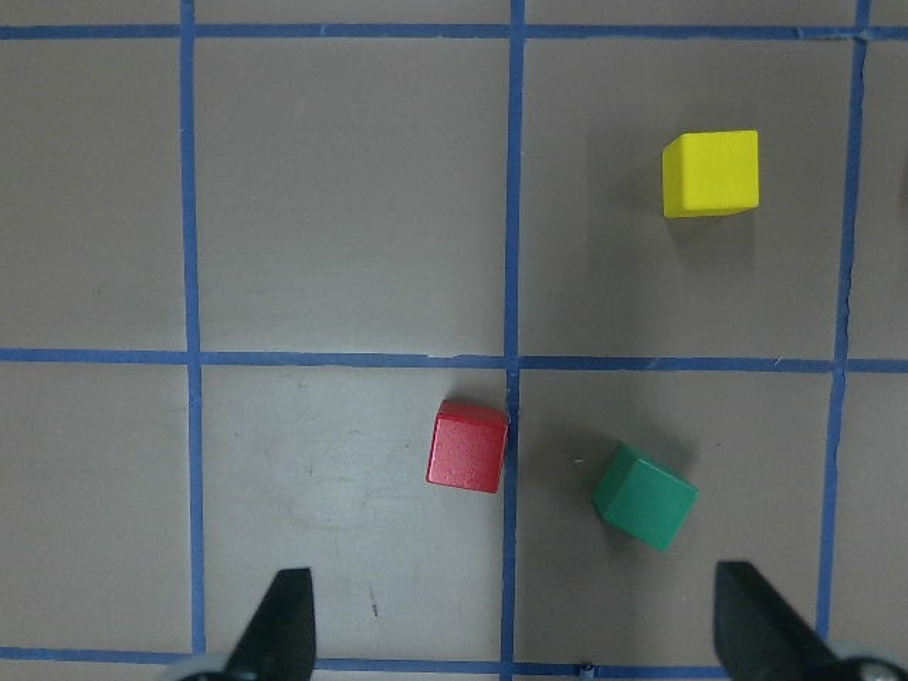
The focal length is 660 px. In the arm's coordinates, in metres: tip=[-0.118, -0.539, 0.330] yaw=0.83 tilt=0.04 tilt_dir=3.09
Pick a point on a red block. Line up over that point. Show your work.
Red block: pixel (471, 433)
Spot straight below the gripper: (487, 387)
Gap right in the picture ~ -0.012 m
Gap up in the picture ~ -0.024 m
Picture right, in the arm's axes = (cos(yaw), sin(yaw)) = (cos(0.83), sin(0.83)) = (0.675, 0.738)
Picture up, in the arm's axes = (-sin(yaw), cos(yaw)) = (-0.738, 0.675)
Move = gap right * picture right + gap up * picture up = -0.012 * (0.675, 0.738) + (-0.024) * (-0.738, 0.675) = (0.010, -0.025) m
Goal = tip + move = (-0.118, -0.539) + (0.010, -0.025) = (-0.108, -0.564) m
Distance to move = sqrt(0.010**2 + (-0.025)**2) = 0.027 m
Lined up before the move (within 0.02 m)? 0.027 >= 0.02, so no
